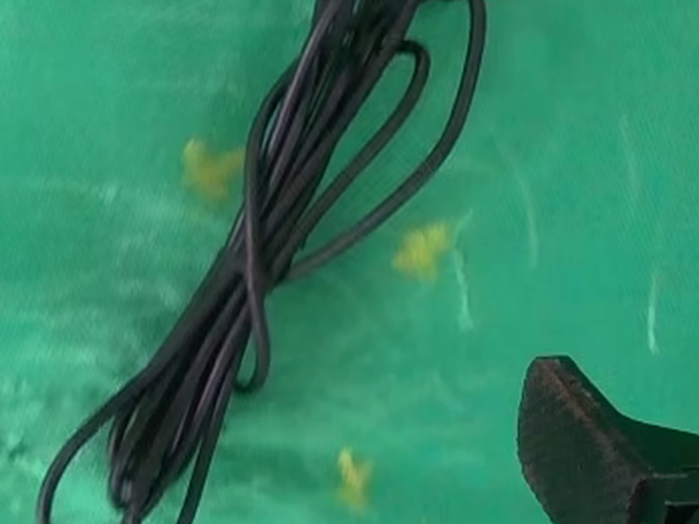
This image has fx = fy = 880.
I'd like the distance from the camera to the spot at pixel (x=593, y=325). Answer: 10 inches.
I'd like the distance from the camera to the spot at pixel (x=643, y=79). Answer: 9 inches.
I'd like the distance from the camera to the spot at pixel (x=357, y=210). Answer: 8 inches.
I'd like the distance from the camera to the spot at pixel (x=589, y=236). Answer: 9 inches.
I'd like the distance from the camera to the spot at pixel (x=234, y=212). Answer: 8 inches.
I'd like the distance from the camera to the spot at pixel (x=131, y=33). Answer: 7 inches.
